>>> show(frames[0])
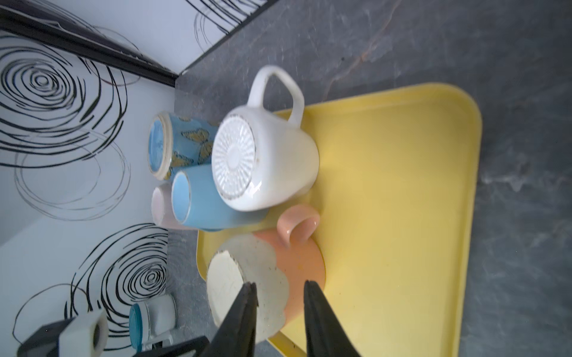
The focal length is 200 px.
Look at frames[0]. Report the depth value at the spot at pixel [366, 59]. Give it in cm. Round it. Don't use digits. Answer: nineteen centimetres
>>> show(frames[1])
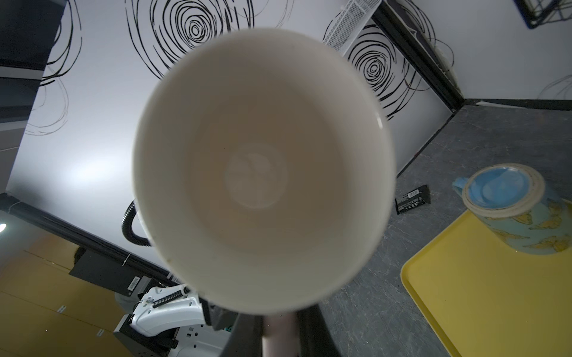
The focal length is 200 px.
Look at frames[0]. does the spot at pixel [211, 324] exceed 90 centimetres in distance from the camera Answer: no
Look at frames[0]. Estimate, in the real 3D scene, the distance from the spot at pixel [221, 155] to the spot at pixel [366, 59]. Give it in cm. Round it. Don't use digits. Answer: seventeen centimetres
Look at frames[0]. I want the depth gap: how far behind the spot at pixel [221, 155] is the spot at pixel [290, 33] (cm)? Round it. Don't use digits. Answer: six centimetres
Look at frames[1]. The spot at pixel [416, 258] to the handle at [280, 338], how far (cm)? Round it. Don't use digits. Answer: forty-nine centimetres
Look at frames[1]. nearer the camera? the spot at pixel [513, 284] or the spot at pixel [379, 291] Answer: the spot at pixel [513, 284]
